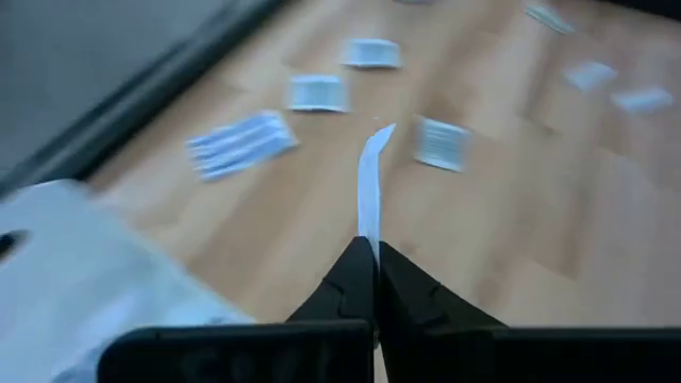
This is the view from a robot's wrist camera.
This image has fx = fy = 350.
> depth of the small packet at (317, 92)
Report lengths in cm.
36.7 centimeters
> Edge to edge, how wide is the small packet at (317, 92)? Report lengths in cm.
6.0 centimeters
